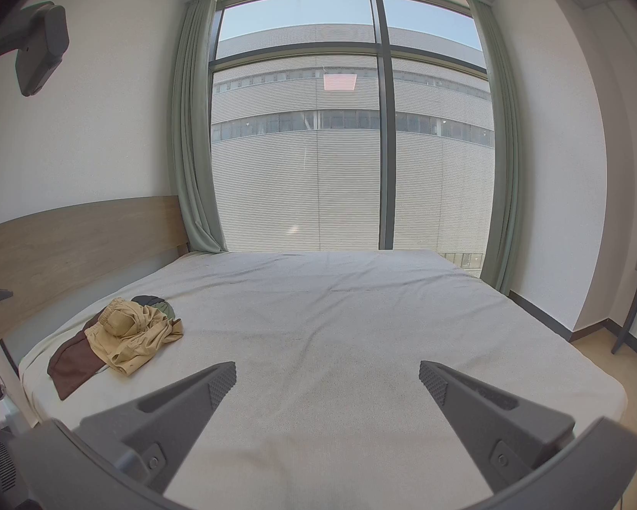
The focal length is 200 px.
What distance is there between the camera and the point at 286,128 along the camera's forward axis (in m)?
1.39

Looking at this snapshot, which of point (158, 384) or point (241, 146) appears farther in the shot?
point (241, 146)

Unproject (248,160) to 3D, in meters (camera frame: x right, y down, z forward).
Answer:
(-0.554, -0.744, 1.449)

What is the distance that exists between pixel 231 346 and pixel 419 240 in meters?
1.45

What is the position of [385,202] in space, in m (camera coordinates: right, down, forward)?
(0.489, -0.392, 1.405)

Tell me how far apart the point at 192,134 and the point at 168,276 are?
1.06 meters

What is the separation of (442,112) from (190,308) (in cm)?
203.0

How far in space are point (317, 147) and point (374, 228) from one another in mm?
770

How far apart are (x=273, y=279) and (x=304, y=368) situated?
58.5 centimetres

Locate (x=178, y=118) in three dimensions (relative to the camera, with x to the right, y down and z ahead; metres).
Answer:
(-1.078, -1.050, 1.163)

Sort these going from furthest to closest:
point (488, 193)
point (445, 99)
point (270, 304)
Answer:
1. point (488, 193)
2. point (445, 99)
3. point (270, 304)

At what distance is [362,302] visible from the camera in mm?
701

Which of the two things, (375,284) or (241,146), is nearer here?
(375,284)

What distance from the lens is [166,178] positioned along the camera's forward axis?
1.30m

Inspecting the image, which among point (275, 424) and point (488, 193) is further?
point (488, 193)

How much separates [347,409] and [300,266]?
84.5cm

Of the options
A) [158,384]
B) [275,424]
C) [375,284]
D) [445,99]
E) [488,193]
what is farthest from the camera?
[488,193]

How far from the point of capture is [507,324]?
47.0 cm

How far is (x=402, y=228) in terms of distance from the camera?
143.5 cm

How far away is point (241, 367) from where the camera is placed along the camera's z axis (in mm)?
414

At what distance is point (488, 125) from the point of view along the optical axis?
3.800 ft

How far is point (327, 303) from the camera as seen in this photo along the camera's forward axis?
705 mm

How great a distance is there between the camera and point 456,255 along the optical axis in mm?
1452
